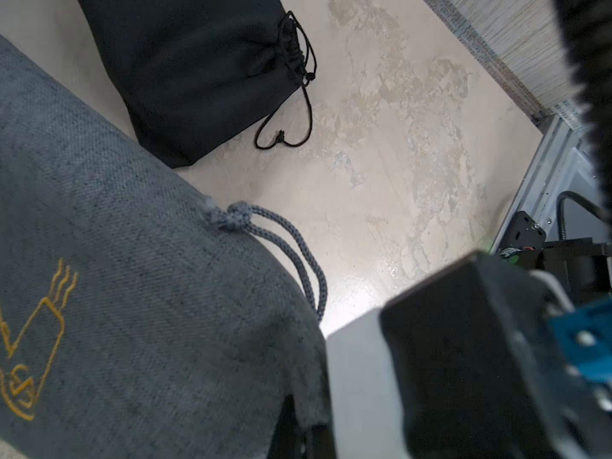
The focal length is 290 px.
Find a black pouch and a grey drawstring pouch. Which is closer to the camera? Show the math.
Black pouch: pixel (206, 64), depth ≈ 29.4 cm
Grey drawstring pouch: pixel (114, 329), depth ≈ 11.8 cm
Comparison: 11.8 < 29.4
Answer: grey drawstring pouch
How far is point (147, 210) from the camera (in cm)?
10.8
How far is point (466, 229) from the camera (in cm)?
46.1
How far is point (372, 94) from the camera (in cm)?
43.0
